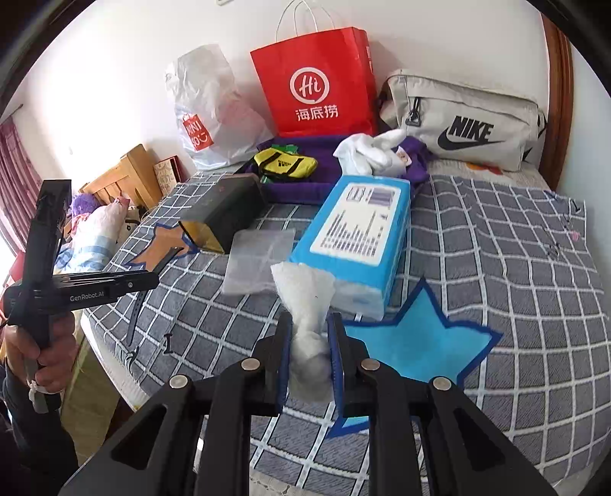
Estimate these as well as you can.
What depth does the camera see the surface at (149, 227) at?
I'd say 436 millimeters.
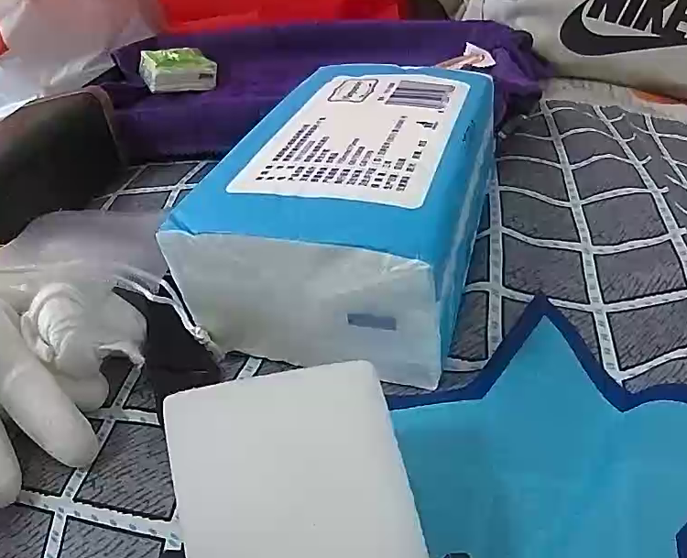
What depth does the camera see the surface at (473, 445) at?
I'd say 158 millimeters.
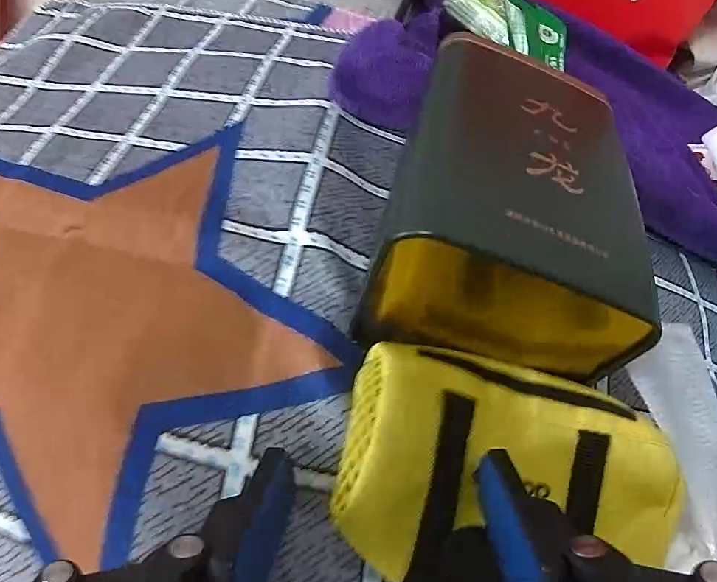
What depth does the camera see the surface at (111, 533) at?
I'd say 98 millimeters.
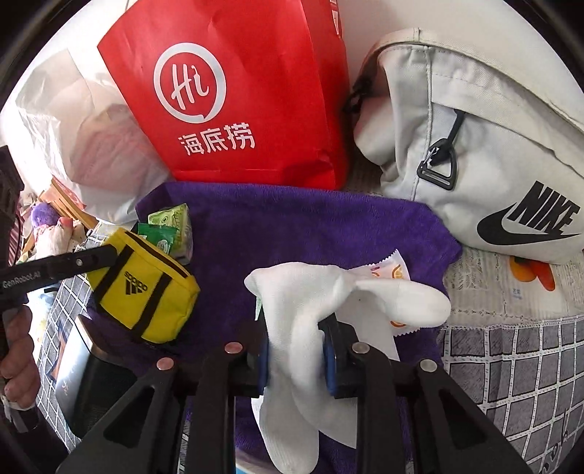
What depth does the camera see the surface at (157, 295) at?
I'd say 152 millimeters.
